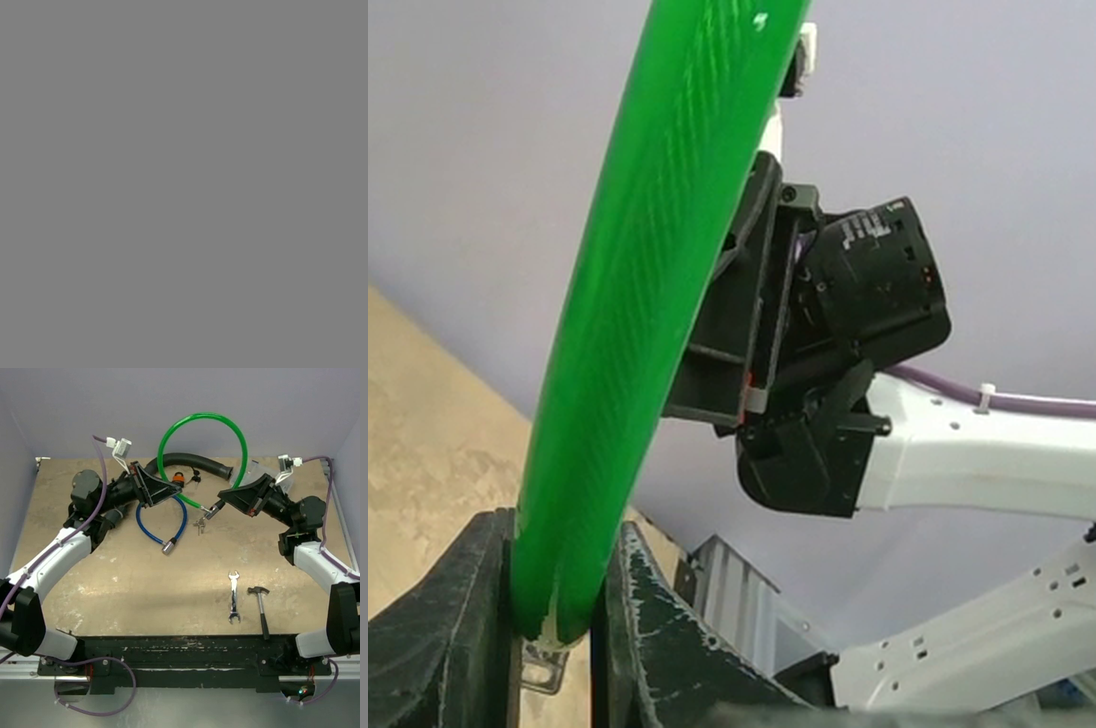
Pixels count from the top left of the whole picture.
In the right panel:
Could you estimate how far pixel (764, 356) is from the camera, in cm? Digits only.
32.2
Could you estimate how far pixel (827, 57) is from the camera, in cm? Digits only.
68.2
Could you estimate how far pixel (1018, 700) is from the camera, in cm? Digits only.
54.3
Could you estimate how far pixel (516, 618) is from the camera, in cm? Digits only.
10.7
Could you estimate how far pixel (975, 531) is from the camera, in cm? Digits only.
85.6
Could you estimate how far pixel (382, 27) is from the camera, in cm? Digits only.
69.4
